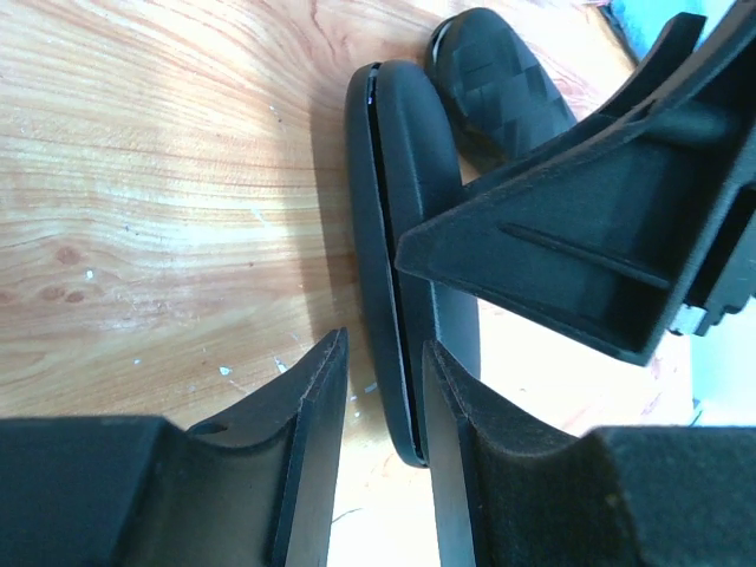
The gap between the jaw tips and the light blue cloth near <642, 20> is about 44 cm.
